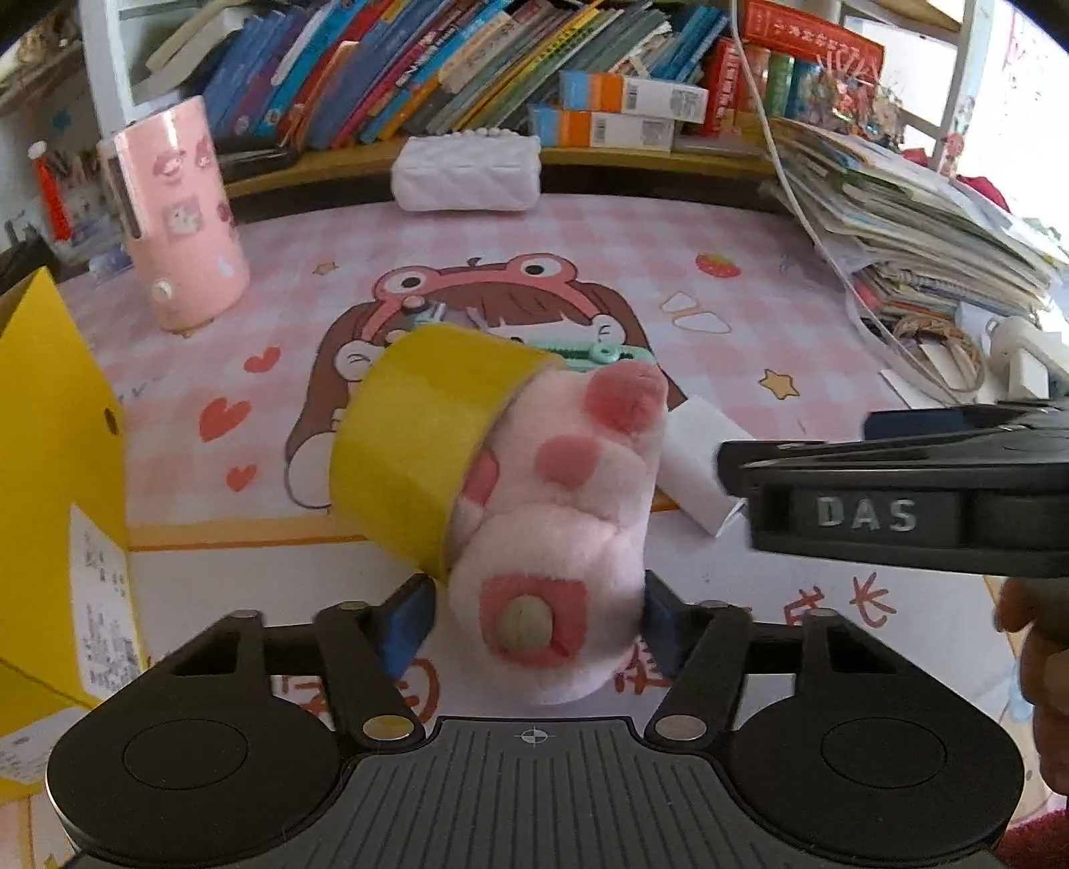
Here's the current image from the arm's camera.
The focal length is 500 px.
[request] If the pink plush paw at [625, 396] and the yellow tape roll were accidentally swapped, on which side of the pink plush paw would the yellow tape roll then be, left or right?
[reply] right
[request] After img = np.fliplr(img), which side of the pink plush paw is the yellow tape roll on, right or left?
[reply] right
